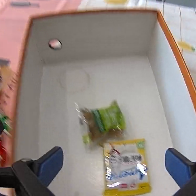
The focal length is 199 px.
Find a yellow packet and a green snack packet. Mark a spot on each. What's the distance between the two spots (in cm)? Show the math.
Yellow packet: at (126, 169), depth ≈ 26.8 cm
Green snack packet: at (106, 121), depth ≈ 27.9 cm
Difference across the image ≈ 7.2 cm
Depth difference = 27.9 - 26.8 = 1.1 cm
Straight-line distance = √(difference across the image² + depth difference²) = √(7.2² + 1.1²) = 7.3 cm
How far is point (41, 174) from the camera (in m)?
0.097
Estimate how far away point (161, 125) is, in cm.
31.4
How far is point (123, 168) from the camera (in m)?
0.269
